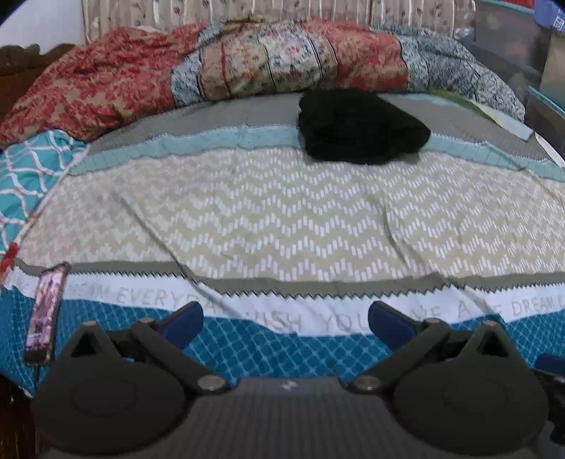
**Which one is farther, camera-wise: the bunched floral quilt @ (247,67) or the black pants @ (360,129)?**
The bunched floral quilt

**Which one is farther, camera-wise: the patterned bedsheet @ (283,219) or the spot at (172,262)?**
The patterned bedsheet @ (283,219)

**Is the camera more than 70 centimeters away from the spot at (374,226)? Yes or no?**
No

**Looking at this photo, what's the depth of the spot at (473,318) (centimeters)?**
20.0 centimeters

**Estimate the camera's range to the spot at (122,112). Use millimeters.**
520 millimeters

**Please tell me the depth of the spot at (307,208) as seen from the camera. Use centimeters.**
32.0 centimeters

